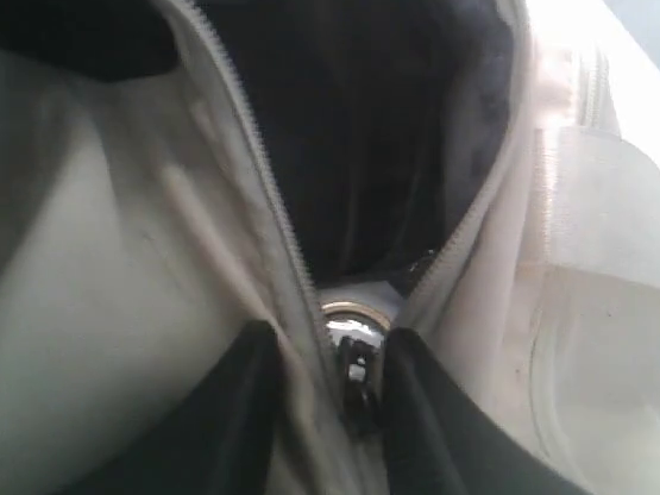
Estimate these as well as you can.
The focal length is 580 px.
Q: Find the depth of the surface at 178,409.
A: 8.4 centimetres
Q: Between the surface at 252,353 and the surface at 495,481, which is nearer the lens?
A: the surface at 495,481
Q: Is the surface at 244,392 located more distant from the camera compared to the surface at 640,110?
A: no
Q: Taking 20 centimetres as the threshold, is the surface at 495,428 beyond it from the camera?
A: no
